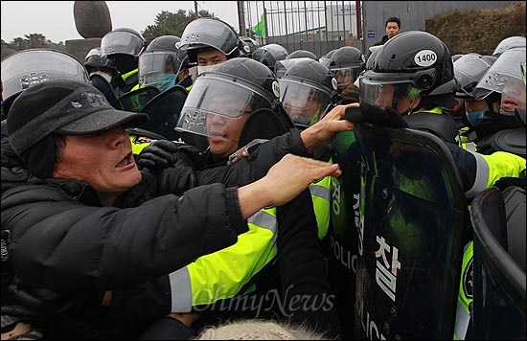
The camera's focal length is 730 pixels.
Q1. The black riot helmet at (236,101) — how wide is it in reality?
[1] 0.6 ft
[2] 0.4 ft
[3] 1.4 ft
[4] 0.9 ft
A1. 4

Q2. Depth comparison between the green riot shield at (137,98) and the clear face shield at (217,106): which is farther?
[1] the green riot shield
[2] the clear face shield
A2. 1

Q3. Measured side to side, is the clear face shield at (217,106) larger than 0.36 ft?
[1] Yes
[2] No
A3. 1

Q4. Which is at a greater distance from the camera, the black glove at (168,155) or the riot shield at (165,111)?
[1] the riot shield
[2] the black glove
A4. 1

